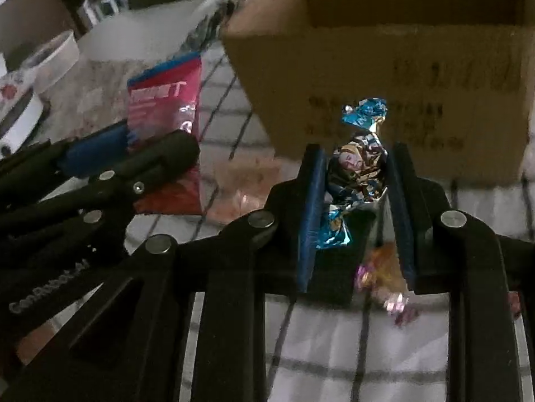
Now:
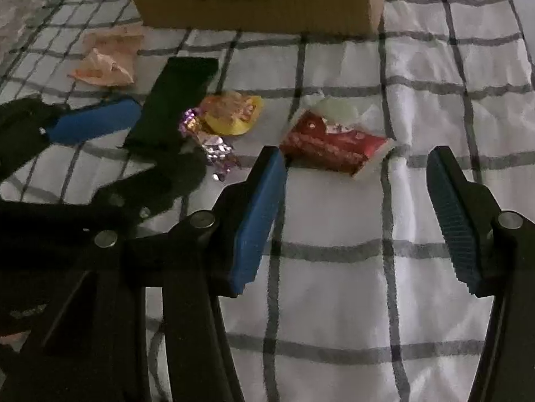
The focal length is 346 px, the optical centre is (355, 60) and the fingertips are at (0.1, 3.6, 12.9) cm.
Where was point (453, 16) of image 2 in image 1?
out of view
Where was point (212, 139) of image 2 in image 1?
[394, 296]
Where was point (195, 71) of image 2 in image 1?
[358, 225]
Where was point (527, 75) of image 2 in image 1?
out of view
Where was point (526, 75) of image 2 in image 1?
out of view
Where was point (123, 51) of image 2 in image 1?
[265, 190]
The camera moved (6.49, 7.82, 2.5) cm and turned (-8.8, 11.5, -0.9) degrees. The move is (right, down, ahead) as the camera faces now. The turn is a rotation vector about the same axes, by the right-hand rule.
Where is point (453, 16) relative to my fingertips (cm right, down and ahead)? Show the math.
In image 1: out of view, so can't triangulate
Depth by eye: about 26.9 cm
Right of the camera: about 7.8 cm
Down from the camera: about -3.5 cm
Offset = (right, down, depth) - fingertips = (7.8, -3.5, 26.9) - (0.1, 3.6, 12.9) = (7.7, -7.1, 14.0) cm
Would closing now pinch that exact spot? no
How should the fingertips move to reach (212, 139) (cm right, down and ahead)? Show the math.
In image 1: (394, 296)
Lens distortion: too large to triangulate
Depth by eye: about 18.4 cm
Right of the camera: about -8.3 cm
Down from the camera: about 4.5 cm
Offset = (right, down, depth) - fingertips = (-8.3, 4.5, 18.4) - (0.1, 3.6, 12.9) = (-8.4, 0.9, 5.5) cm
Would closing now pinch that exact spot? no
